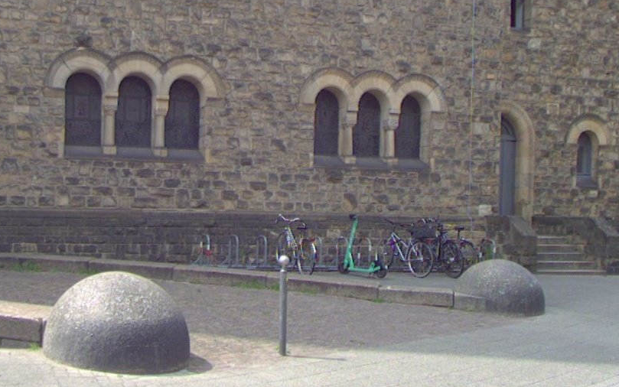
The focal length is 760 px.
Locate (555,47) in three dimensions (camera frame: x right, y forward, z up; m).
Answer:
(5.93, 20.37, 3.47)

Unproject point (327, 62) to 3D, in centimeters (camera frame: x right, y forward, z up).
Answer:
(32, 1655, 267)

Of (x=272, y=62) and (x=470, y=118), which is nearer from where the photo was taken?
(x=272, y=62)

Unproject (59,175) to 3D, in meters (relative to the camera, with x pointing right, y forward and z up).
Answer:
(-4.75, 13.93, 0.34)

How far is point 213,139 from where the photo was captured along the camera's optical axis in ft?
50.4

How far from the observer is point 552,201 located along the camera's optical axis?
20.4 meters

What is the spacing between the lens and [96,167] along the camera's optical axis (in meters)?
14.3

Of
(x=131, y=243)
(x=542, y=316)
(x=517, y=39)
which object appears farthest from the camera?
(x=517, y=39)

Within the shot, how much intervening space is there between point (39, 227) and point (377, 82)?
784cm

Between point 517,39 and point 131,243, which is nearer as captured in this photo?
point 131,243

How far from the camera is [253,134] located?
622 inches

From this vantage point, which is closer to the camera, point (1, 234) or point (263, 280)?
point (263, 280)

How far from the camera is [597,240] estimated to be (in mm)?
18546

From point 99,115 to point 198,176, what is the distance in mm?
2316

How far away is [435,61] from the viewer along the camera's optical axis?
58.2 feet

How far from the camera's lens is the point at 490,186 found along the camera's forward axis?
1827 centimetres

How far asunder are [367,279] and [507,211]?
724 centimetres

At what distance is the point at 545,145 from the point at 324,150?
6.34 m

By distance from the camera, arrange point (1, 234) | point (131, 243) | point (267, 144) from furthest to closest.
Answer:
point (267, 144) → point (131, 243) → point (1, 234)

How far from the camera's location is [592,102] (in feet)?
68.8

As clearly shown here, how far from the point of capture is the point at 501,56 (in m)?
18.4

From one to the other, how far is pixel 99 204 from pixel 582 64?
42.6 ft

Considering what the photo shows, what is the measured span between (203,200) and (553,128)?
9.70 metres
